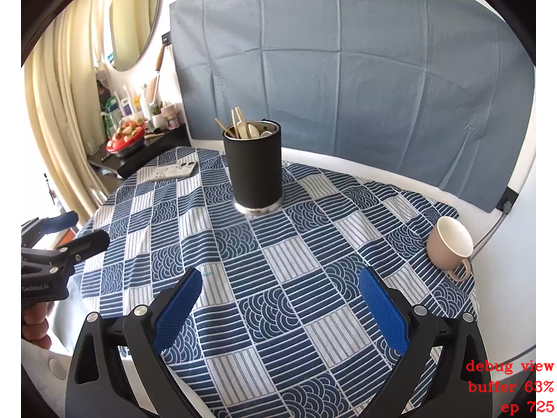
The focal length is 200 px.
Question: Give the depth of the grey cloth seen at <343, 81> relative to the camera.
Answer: Roughly 382 millimeters

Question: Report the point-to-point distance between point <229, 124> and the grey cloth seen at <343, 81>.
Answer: Roughly 399 millimeters

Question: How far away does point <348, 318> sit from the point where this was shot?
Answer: Roughly 247 millimeters

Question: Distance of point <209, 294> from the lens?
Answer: Roughly 280 millimeters

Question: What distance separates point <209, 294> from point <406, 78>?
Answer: Roughly 600 millimeters

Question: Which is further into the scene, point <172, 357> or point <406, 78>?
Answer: Point <406, 78>

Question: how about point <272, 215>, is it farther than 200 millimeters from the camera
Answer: Yes

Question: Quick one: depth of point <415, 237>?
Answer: Roughly 334 millimeters

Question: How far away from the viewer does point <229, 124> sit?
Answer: Roughly 616 millimeters

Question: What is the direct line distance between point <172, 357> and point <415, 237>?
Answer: Roughly 483 millimeters

